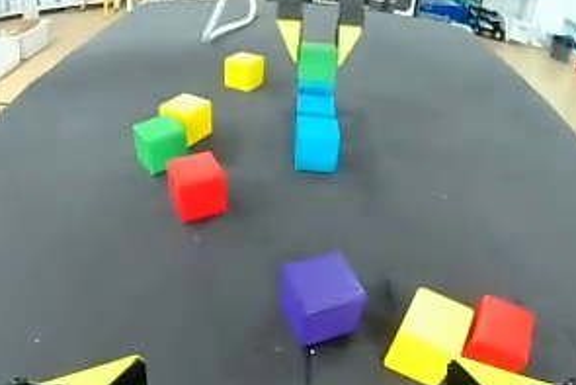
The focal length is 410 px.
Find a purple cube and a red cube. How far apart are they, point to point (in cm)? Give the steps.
Purple cube: pixel (323, 292), depth ~ 18.1 cm
Red cube: pixel (196, 174), depth ~ 23.7 cm
Gap across the image ~ 9.4 cm
Depth gap = 23.7 - 18.1 = 5.6 cm
Straight-line distance = sqrt(gap across the image**2 + depth gap**2) = sqrt(9.4**2 + 5.6**2) = 10.9 cm
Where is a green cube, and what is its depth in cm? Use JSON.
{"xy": [157, 135], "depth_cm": 26.9}
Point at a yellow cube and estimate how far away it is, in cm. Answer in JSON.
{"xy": [430, 335], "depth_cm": 16.7}
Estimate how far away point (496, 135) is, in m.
0.385
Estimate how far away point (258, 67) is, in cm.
39.6
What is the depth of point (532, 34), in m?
3.874
